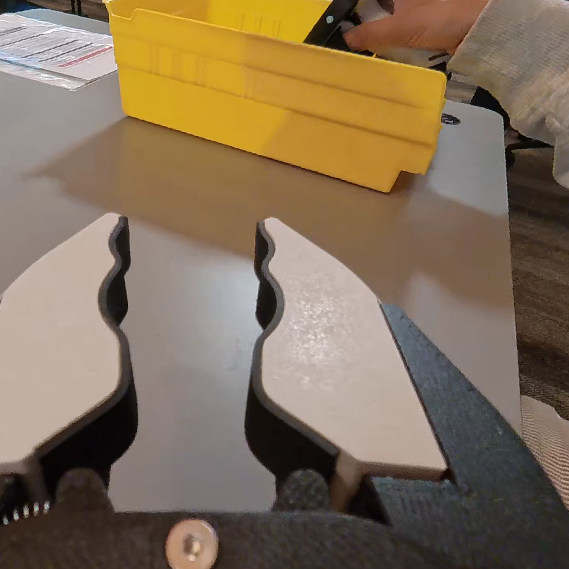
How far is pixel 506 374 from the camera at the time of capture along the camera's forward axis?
0.864ft

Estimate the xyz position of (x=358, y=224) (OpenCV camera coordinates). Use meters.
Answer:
(0.051, -0.048, 0.343)

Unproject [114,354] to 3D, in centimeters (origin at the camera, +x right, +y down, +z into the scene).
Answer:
(-3.1, 1.2, 7.6)

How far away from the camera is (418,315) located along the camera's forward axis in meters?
0.282

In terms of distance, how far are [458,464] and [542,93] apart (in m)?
0.386

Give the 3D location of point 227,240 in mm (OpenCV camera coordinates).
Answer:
(-42, -32, 298)

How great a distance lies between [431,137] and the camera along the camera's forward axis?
1.104 ft

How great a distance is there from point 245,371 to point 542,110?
1.045 ft

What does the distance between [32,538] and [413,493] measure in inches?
1.93

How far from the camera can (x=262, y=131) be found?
0.374m

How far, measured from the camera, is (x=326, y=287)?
0.099 m

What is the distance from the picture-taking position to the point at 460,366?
26.0 centimetres

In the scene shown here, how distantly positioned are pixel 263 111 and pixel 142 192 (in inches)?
4.90

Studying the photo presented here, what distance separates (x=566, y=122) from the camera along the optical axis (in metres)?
0.368

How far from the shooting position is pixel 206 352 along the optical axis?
0.226 m

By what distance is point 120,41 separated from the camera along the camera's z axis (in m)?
0.350
